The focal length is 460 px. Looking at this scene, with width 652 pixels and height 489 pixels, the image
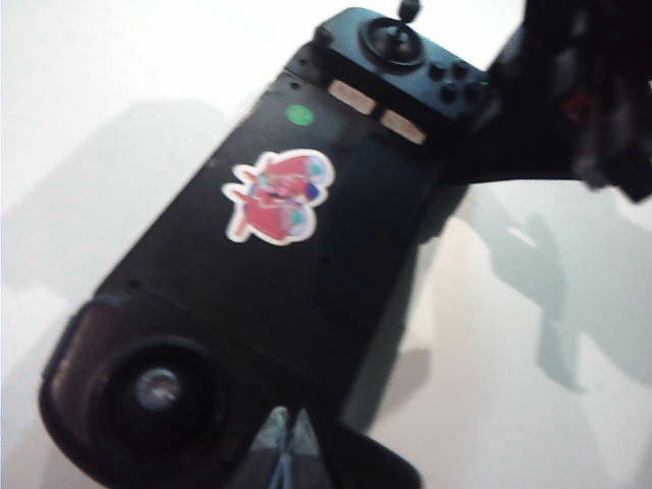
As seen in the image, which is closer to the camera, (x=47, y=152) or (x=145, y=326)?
(x=145, y=326)

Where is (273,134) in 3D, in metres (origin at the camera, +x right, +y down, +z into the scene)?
(-0.023, -0.042, 0.175)

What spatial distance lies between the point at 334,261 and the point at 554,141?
8.7cm

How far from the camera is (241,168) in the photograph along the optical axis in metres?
0.16

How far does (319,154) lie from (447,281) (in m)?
0.09

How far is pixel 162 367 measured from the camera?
116mm

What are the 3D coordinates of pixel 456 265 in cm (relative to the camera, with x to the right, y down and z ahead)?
(5.8, 0.9, 21.7)

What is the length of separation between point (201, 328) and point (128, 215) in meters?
0.06

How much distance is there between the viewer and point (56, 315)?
0.483ft

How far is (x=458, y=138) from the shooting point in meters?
0.20

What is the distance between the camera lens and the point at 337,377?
0.14 metres

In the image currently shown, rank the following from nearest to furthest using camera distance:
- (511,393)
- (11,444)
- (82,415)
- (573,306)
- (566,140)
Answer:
1. (82,415)
2. (11,444)
3. (566,140)
4. (511,393)
5. (573,306)

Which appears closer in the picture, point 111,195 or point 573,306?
point 111,195

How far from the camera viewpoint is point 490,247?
0.23 metres

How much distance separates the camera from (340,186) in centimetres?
17.3

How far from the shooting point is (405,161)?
18.9cm

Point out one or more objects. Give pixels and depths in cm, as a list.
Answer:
- red sticker (277, 196): 16.3 cm
- remote control (306, 255): 15.5 cm

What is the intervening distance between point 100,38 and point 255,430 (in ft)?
0.56
